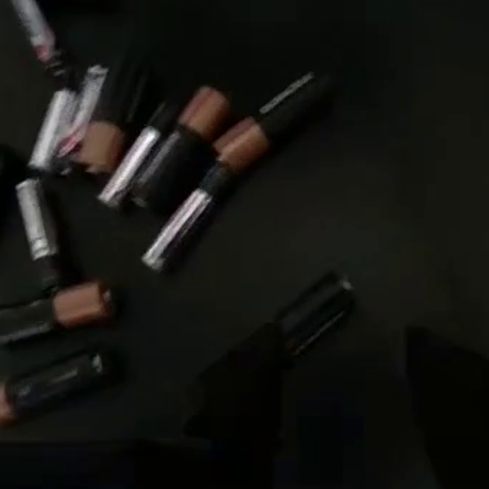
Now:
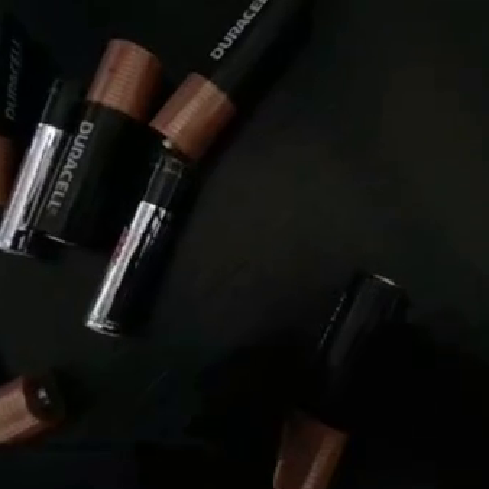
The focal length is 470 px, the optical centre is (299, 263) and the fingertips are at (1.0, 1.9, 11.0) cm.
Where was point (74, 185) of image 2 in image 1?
[158, 171]
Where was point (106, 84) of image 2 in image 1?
[191, 114]
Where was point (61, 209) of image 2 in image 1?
[146, 184]
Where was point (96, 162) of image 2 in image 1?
[174, 160]
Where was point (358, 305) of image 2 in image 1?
[317, 296]
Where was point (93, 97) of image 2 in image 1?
[181, 121]
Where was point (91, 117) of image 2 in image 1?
[178, 132]
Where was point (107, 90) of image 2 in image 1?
[191, 117]
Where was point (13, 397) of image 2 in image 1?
[89, 291]
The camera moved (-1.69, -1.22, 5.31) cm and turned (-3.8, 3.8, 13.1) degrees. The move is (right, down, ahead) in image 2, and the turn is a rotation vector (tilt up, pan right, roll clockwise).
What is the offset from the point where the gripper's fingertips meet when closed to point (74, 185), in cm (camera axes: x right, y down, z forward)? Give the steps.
Same point in image 1: (158, 171)
Lens distortion: small
Without the rotation = (158, 171) rotated by (3.8, -3.8, -13.1) degrees = (100, 175)
Parallax in x = 100 - 74 = 26 px
Pixels from centre = 100 - 299 = -199 px
Depth = (focal length * move right - pixels from centre * move ahead) / parallax = (470 * (-1.69) - (-199) * 5.31) / 26 = (-794.3 - (-1056.69)) / 26 = 262.39 / 26 = 10.1 cm
Right of the camera = (x - centre x) * depth / focal length = (74 - 299) * 10.1 / 470 = -4.8 cm
Down from the camera = (y - centre y) * depth / focal length = (185 - 263) * 10.1 / 470 = -1.7 cm
From the fingertips = (right, down, depth) - fingertips = (-4.8, -1.7, 10.1) - (1.0, 1.9, 11.0) = (-5.8, -3.6, -0.9) cm
Between the fingers? no
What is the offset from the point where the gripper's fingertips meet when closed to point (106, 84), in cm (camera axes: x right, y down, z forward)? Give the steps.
Same point in image 1: (191, 114)
Lens distortion: small
Without the rotation = (191, 114) rotated by (3.8, -3.8, -13.1) degrees = (119, 109)
Parallax in y = 109 - 84 = 25 px
Pixels from centre = 109 - 263 = -154 px
Depth = (focal length * move down - pixels from centre * move ahead) / parallax = (470 * (-1.22) - (-154) * 5.31) / 25 = (-573.4 - (-817.74)) / 25 = 244.34 / 25 = 9.8 cm
Right of the camera = (x - centre x) * depth / focal length = (106 - 299) * 9.8 / 470 = -4.0 cm
Down from the camera = (y - centre y) * depth / focal length = (84 - 263) * 9.8 / 470 = -3.7 cm
From the fingertips = (right, down, depth) - fingertips = (-4.0, -3.7, 9.8) - (1.0, 1.9, 11.0) = (-5.0, -5.6, -1.2) cm
Between the fingers? no
